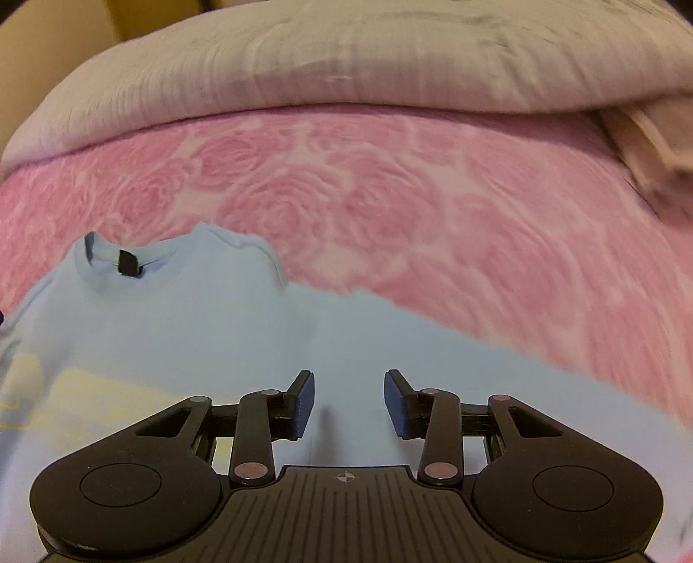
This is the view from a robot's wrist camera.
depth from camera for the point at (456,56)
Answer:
The picture puts the point at (456,56) at a depth of 282 mm.
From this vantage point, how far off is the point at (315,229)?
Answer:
The camera is separated from the point at (315,229) by 267 mm.
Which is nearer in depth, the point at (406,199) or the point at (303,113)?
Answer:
Of the point at (406,199) and the point at (303,113), the lower depth value goes to the point at (406,199).
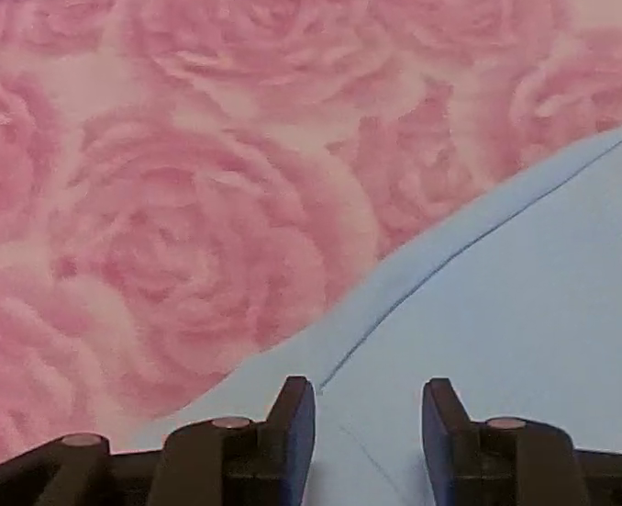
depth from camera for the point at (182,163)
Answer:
The picture puts the point at (182,163) at a depth of 266 mm.
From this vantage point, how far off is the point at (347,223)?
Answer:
The camera is separated from the point at (347,223) by 245 mm.
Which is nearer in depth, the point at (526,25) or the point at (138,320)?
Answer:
Of the point at (526,25) and the point at (138,320), the lower depth value goes to the point at (138,320).
